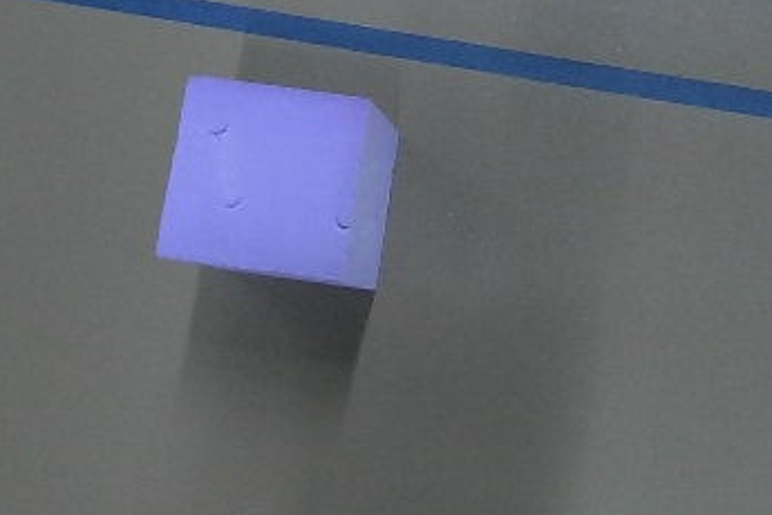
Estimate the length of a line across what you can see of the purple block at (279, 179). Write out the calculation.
Real size: about 6.1 cm
Opposite edges: (265, 274), (293, 88)
Size in pixels = sqrt((293 - 265)^2 + (274 - 88)^2) = 188 px
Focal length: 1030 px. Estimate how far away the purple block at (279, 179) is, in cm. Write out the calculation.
Depth = focal length * real size / size in pixels = 1030 * 6.1 / 188 = 33.4 cm
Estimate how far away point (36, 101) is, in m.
0.401
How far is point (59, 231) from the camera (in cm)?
39.4
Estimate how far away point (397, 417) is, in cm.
38.0
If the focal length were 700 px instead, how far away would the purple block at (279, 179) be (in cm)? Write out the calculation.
Depth = focal length * real size / size in pixels = 700 * 6.1 / 188 = 22.7 cm
